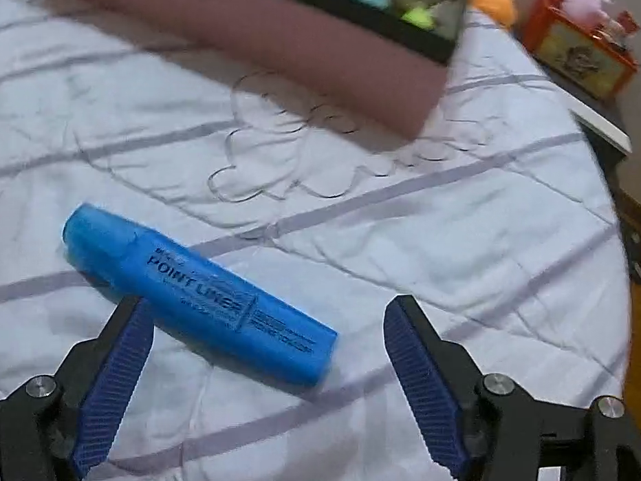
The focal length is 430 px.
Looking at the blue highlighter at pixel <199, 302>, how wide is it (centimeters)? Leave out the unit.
2.6
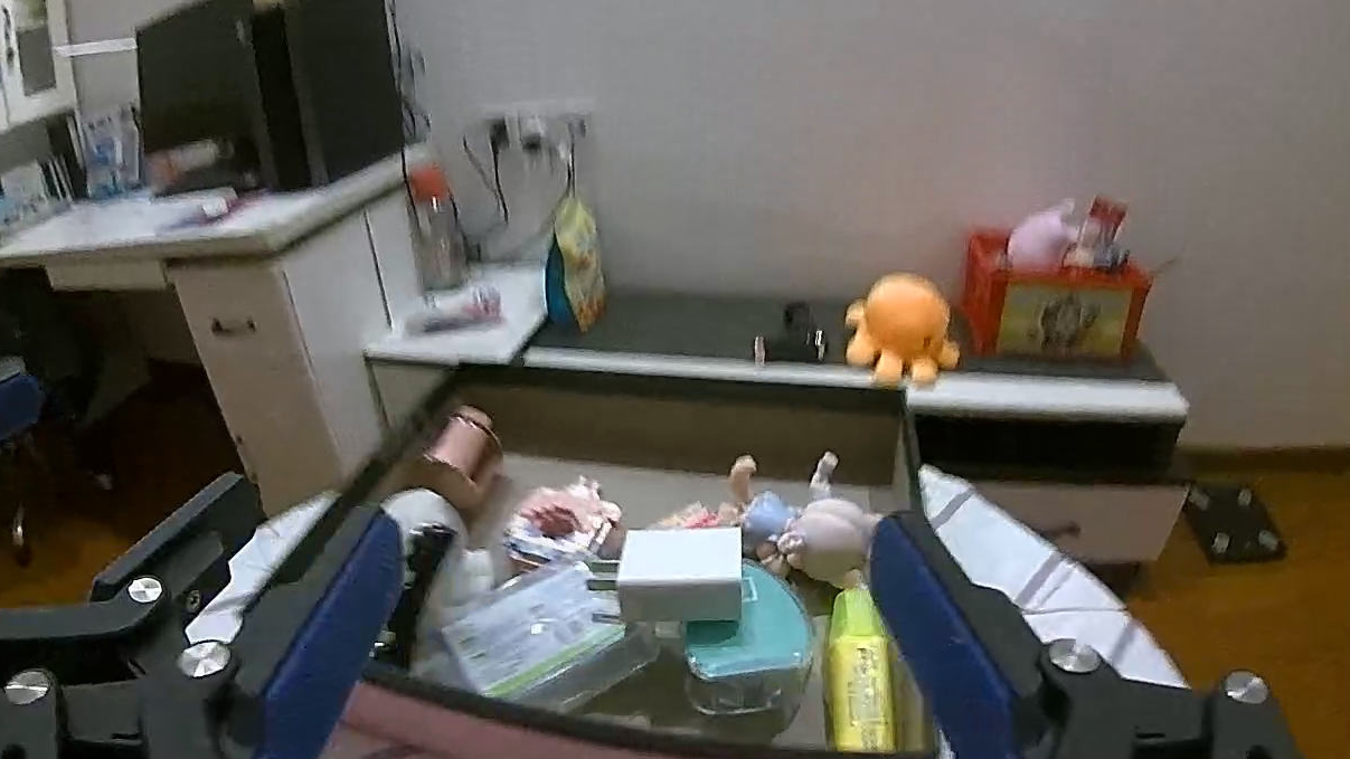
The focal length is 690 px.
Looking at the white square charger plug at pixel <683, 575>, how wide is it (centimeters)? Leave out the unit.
4.9
